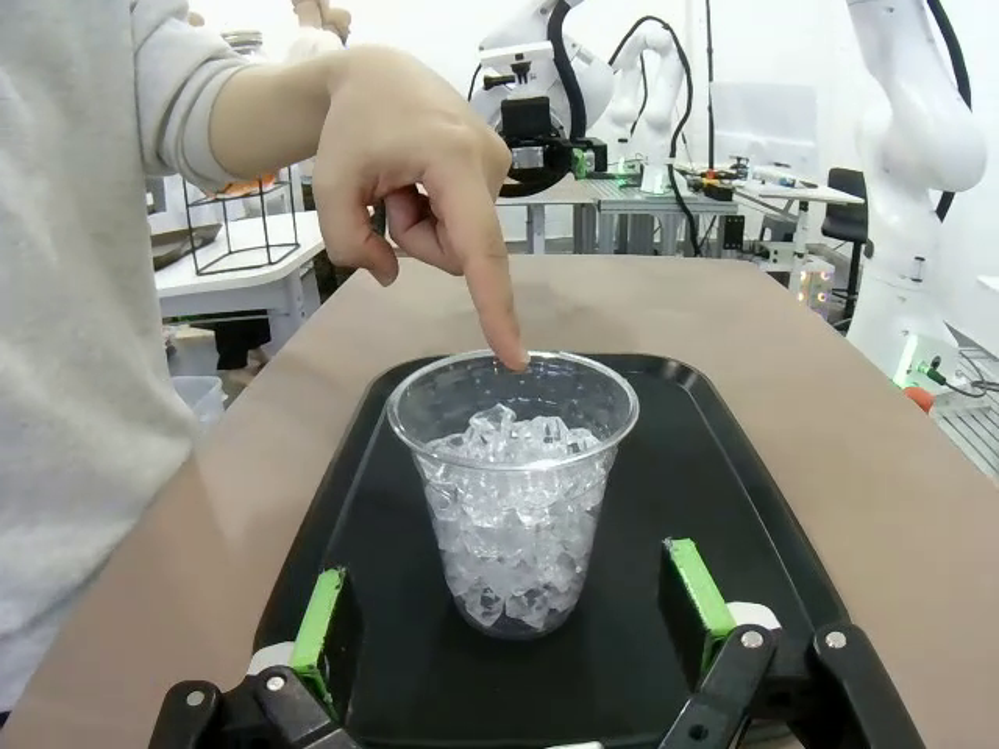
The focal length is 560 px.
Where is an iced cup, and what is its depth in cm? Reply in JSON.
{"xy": [512, 484], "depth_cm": 18.5}
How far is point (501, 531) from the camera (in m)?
0.197
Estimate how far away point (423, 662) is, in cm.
22.2
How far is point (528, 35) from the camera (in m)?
0.567
